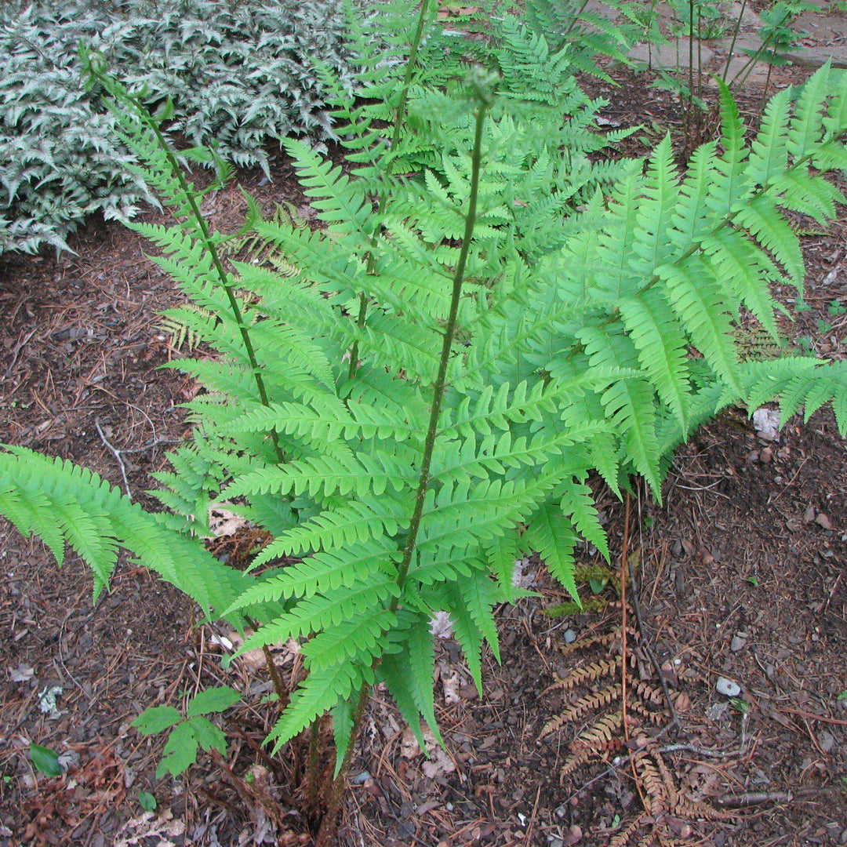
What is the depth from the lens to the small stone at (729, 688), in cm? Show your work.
Opposite edges: (716, 683), (741, 692)
Physical size across the view ≈ 11.1 cm
Size in the image = √((741 - 716)² + (692 - 683)²) = 27 px
Focal length ≈ 630 px
Depth = focal length × physical size / size in the image = 630 × 11.1 / 27 = 259.0 cm
